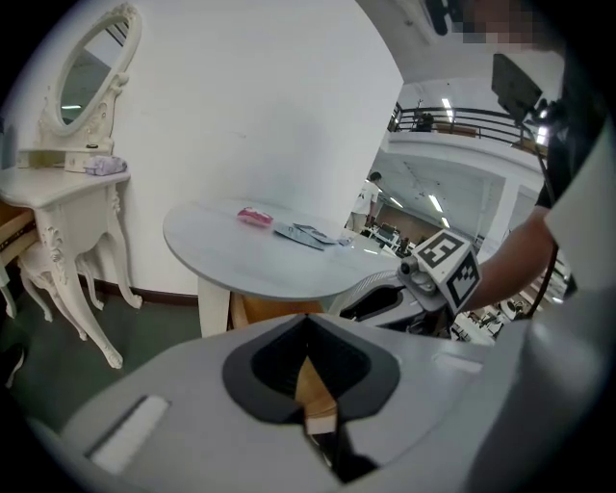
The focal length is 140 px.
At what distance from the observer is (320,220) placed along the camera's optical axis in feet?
2.730

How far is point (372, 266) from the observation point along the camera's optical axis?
1.421 feet

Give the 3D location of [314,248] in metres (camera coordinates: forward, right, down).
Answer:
(0.380, 0.019, 0.006)

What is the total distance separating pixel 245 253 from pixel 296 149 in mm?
629

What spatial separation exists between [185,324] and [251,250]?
0.971m

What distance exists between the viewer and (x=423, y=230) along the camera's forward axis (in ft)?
16.762

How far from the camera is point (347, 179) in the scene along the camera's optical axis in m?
0.841

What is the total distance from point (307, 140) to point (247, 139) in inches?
11.27

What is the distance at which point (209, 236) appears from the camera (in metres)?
0.236

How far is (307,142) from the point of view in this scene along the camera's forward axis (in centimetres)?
63.2

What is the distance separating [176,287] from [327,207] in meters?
1.071

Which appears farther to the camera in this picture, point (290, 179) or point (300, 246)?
point (290, 179)

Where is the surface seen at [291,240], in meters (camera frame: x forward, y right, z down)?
(0.373, -0.041, -0.016)

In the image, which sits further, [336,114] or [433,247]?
[336,114]

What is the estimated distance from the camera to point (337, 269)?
0.318 m

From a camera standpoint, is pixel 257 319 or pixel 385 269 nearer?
pixel 257 319

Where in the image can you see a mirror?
(85, 63)

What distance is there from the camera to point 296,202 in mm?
775
